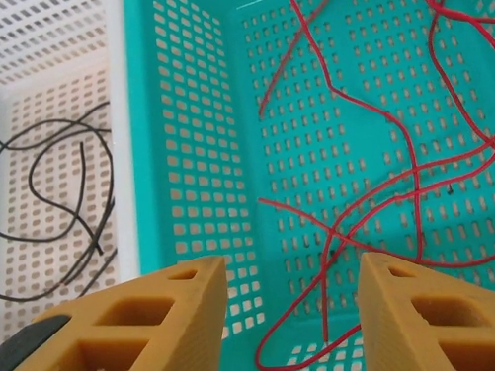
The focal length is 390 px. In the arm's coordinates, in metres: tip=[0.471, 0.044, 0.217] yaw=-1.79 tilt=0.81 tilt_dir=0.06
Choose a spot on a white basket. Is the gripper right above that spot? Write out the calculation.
White basket: at (47, 15)
Going straight down, the gripper lands at: (371, 259)
Offset right in the image ≈ -0.263 m
Offset up in the image ≈ 0.205 m
Image right, in the arm's axes = (cos(yaw), sin(yaw)) = (cos(-1.79), sin(-1.79)) = (-0.217, -0.976)
Image up, in the arm's axes = (-sin(yaw), cos(yaw)) = (0.976, -0.217)
Move = offset right · image right + offset up · image up = -0.263 · (-0.217, -0.976) + 0.205 · (0.976, -0.217) = (0.257, 0.212) m
Goal = tip + move = (0.471, 0.044) + (0.257, 0.212) = (0.728, 0.256) m
Length of the move = √(0.257² + 0.212²) = 0.333 m
Lined up (within 0.02 m)? 0.333 ≥ 0.02, so no
